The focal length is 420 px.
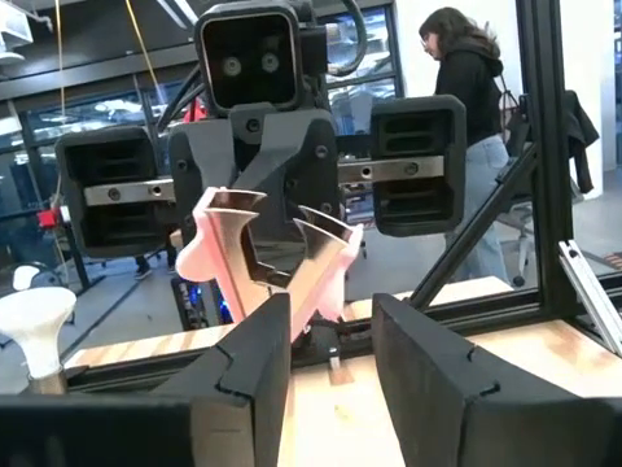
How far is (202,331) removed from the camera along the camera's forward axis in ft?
2.354

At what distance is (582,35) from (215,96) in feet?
12.680

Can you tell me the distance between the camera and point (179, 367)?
22.91 inches

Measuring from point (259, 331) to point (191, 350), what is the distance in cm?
57.6

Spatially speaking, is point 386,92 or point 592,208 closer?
point 592,208

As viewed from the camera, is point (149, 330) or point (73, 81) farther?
point (73, 81)

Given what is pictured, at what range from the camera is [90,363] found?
651mm

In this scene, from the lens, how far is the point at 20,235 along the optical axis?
13.435 feet

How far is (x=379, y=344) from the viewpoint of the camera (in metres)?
0.098

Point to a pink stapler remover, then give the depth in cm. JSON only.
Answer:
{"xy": [228, 252], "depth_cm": 11.6}

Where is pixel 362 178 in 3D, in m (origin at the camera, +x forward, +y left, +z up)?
(0.196, -0.023, 0.025)

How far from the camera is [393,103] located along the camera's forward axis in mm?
188

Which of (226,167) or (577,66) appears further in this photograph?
(577,66)

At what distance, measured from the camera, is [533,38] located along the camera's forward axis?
0.487 metres

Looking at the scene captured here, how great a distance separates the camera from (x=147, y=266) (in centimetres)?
413.1

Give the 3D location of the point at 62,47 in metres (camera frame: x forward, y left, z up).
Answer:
(3.893, 2.365, 1.772)

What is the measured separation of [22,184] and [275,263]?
4.929 m

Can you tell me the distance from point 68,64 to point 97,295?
2.223 m
